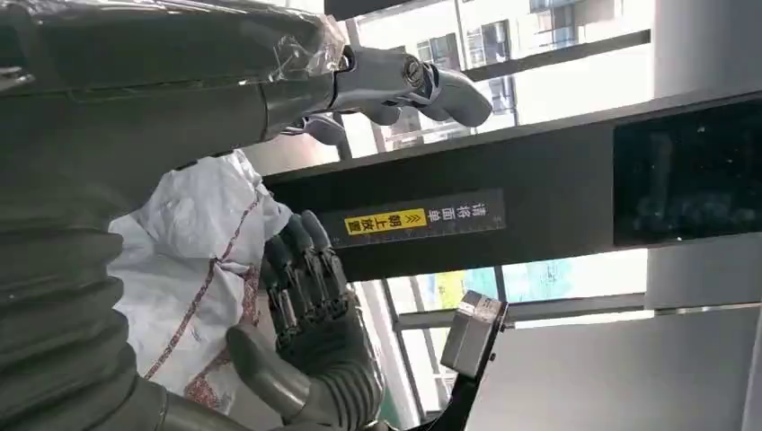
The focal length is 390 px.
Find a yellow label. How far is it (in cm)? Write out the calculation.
Pixel: (405, 219)
Opposite edges: (346, 227), (425, 216)
Span in the image = √((425 - 346)² + (227 - 216)²) = 80 px
Real span ≈ 9.6 cm
Depth = focal length × real span / span in the image = 390 × 9.6 / 80 = 46.8 cm
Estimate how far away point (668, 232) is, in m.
0.392
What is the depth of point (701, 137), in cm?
34.8
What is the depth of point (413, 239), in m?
0.451
